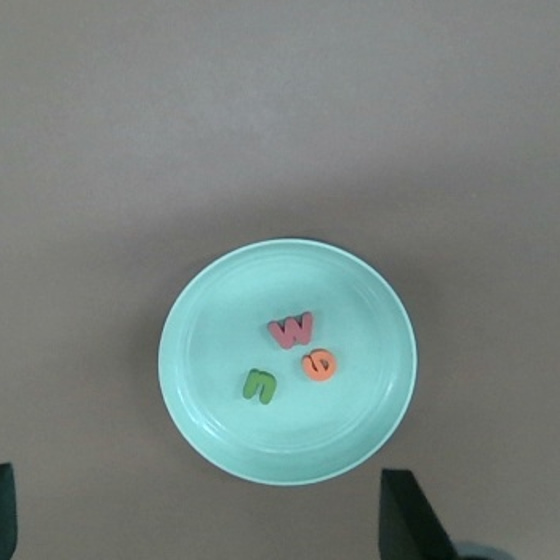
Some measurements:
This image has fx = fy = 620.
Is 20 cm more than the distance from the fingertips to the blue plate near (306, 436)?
No.
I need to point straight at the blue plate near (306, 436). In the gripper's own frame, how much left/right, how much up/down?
Right 6.5 cm / down 12.8 cm.
